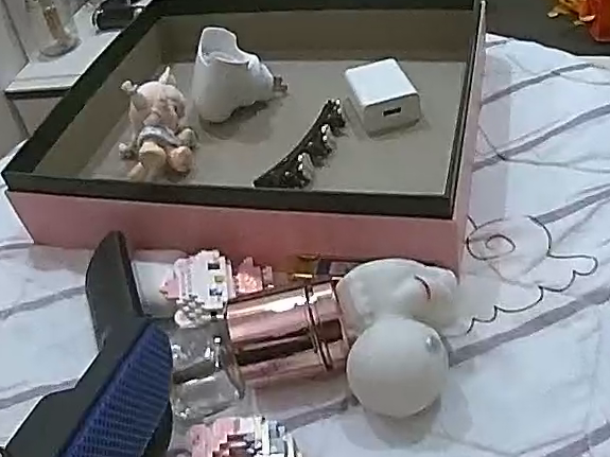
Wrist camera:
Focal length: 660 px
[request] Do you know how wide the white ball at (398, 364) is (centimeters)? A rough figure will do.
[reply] 4 cm
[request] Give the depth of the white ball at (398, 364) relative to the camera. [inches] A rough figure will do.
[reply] 10 in
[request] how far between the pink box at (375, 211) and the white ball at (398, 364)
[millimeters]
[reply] 82 mm
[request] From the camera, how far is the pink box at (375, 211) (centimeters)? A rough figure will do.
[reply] 32 cm
